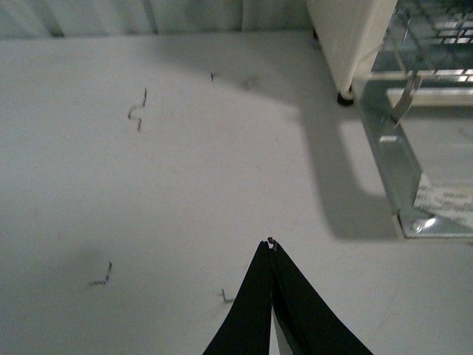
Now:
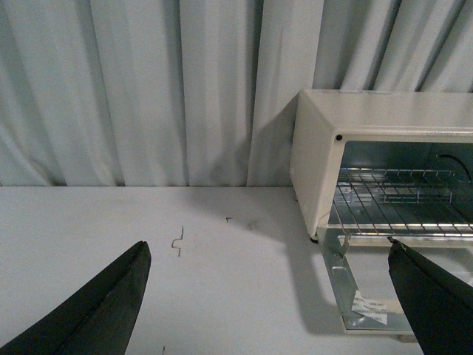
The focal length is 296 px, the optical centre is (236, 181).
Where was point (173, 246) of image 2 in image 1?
[130, 117]
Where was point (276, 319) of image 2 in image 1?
[283, 218]
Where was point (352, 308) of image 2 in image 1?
[416, 204]
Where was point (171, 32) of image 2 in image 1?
out of view
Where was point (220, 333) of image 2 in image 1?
[198, 241]
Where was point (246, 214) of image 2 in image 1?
[240, 68]
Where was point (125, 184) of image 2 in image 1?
[63, 33]
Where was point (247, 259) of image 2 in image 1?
[240, 132]
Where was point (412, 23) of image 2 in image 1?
out of view
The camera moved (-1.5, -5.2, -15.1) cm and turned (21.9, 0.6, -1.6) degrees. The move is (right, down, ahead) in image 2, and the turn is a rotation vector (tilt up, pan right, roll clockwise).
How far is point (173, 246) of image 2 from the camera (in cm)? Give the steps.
Same point in image 1: (130, 117)
Lens distortion: small
With the camera's turn undone = (130, 117) rotated by (-21.9, -0.6, 1.6) degrees = (128, 229)
Parallax in x = 128 - 173 = -45 px
Pixels from centre = 128 - 236 = -108 px
Depth = (focal length · move right - pixels from centre · move ahead) / parallax = (296 · (-1.5) - (-108) · (-15.1)) / (-45) = (-444 - 1630.8) / (-45) = -2074.8 / (-45) = 46.1 cm
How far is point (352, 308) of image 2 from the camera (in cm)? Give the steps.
Same point in image 1: (416, 204)
Lens distortion: small
With the camera's turn undone = (416, 204) rotated by (-21.9, -0.6, 1.6) degrees = (430, 333)
Parallax in x = 430 - 352 = 78 px
Pixels from centre = 430 - 236 = 194 px
Depth = (focal length · move right - pixels from centre · move ahead) / parallax = (296 · (-1.5) - 194 · (-15.1)) / 78 = (-444 - (-2929.4)) / 78 = 2485.4 / 78 = 31.9 cm
